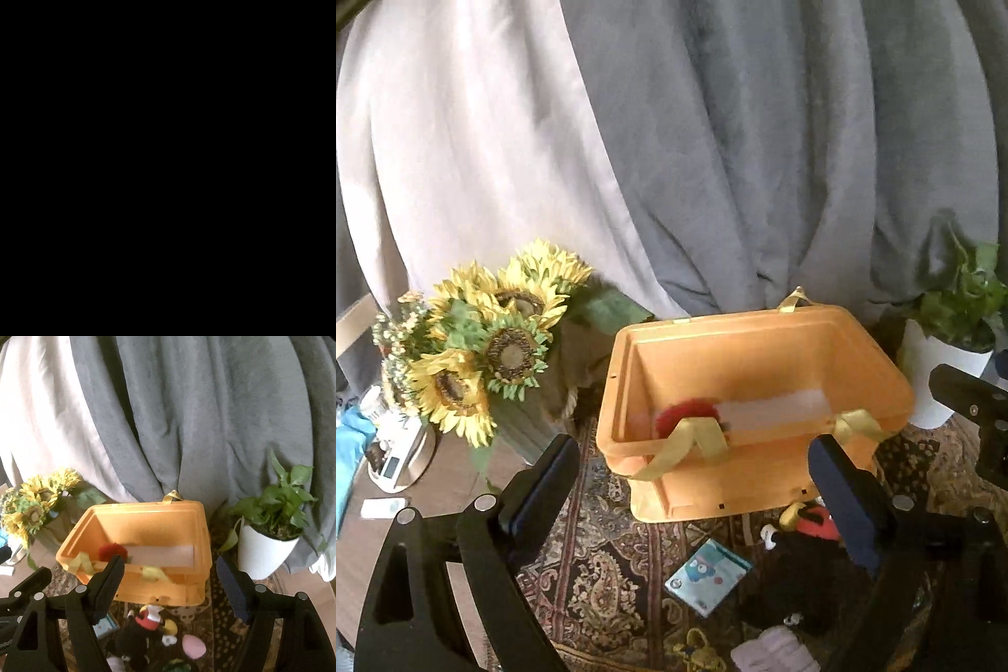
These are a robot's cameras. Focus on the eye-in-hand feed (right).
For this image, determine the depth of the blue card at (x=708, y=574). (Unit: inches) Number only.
9.1
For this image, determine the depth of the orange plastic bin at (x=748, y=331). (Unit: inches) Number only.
15.0
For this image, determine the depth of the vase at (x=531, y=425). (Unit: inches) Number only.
13.1
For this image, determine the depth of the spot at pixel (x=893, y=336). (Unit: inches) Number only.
17.8
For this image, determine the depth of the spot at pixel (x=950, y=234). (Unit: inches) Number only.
11.5
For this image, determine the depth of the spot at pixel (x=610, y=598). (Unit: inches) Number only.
9.3
